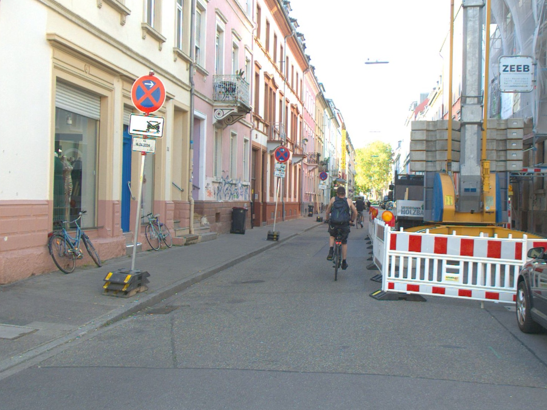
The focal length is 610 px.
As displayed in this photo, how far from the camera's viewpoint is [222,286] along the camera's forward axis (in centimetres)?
1144

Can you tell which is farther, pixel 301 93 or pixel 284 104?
pixel 301 93

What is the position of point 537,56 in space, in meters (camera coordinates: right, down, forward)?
(10.08, -5.39, 22.68)

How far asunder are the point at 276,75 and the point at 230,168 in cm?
1292

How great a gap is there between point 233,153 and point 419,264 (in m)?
12.9

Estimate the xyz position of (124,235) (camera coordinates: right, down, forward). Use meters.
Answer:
(-3.43, 0.68, 14.17)

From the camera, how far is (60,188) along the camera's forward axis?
12696mm

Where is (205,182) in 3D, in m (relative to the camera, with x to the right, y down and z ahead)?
(-2.35, -0.73, 21.14)

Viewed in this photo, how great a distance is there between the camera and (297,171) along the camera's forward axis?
4656cm

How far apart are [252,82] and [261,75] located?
254 centimetres

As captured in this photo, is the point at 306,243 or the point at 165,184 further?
the point at 306,243

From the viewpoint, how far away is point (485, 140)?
1707 cm

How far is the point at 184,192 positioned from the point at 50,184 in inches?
320

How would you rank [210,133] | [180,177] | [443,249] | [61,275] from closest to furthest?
[443,249] < [61,275] < [180,177] < [210,133]

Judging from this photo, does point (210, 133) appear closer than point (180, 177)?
No

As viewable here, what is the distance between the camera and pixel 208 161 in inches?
842

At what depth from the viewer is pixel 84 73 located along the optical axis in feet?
40.2

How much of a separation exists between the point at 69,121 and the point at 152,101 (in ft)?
11.4

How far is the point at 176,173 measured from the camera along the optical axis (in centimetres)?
1916

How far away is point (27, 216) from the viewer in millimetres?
10321

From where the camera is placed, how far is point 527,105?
2025 centimetres

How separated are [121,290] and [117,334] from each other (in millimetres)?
2178

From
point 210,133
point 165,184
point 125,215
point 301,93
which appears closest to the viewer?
point 125,215
